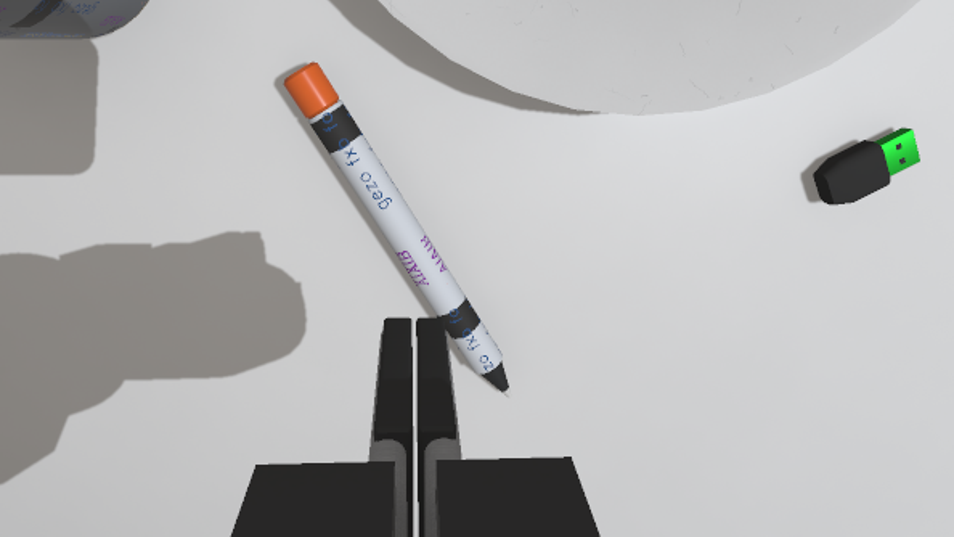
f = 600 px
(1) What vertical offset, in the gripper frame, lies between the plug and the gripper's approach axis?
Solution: Up: 17 millimeters.
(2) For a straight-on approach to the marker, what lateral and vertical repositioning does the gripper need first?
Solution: Left: 5 millimeters and up: 4 millimeters.
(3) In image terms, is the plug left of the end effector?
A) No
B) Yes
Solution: A
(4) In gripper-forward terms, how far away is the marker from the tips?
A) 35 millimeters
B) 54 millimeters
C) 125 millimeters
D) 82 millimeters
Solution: D
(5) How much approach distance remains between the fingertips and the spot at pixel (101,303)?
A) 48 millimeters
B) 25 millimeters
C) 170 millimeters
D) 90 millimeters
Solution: D
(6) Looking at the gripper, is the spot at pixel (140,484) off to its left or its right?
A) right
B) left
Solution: B
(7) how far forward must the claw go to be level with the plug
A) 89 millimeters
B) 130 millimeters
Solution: A
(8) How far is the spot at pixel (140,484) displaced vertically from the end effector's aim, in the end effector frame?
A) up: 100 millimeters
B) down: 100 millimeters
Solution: B
